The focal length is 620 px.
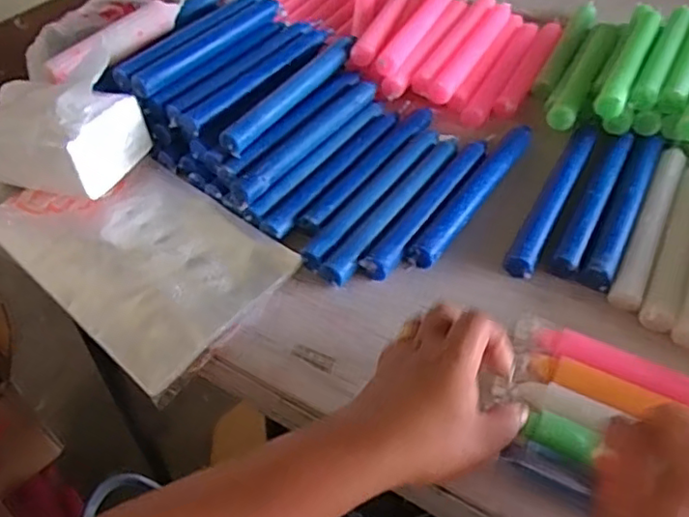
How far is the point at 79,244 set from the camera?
50.7 centimetres

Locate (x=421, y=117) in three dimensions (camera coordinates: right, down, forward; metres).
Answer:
(0.076, -0.140, 0.623)

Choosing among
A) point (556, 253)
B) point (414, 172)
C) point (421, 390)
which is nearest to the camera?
point (421, 390)

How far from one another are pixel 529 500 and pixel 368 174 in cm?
29.4

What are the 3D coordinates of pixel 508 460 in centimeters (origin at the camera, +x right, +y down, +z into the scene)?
(9.9, 12.2, 37.9)

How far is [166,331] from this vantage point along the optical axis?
45.6cm

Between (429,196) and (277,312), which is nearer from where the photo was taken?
(277,312)

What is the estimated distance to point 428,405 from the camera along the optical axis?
326mm

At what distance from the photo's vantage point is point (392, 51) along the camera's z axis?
0.628m

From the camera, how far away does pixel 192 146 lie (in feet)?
1.828

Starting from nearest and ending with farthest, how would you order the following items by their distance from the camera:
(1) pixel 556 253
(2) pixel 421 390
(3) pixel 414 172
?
1. (2) pixel 421 390
2. (1) pixel 556 253
3. (3) pixel 414 172

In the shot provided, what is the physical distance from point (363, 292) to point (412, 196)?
10.2 cm

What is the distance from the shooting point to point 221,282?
0.480 metres

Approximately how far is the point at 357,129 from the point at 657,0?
55.4 cm

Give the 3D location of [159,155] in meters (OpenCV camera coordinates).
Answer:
(-0.174, -0.098, 0.575)

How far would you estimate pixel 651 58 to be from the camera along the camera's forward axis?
610mm

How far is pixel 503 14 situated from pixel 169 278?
20.04 inches

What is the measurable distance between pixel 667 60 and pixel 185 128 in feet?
1.500

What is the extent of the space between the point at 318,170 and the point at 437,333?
23.4 cm

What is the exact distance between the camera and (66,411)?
1.298m

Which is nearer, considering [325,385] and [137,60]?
[325,385]

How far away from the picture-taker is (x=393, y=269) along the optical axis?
0.486 meters

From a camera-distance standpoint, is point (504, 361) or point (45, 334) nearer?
point (504, 361)
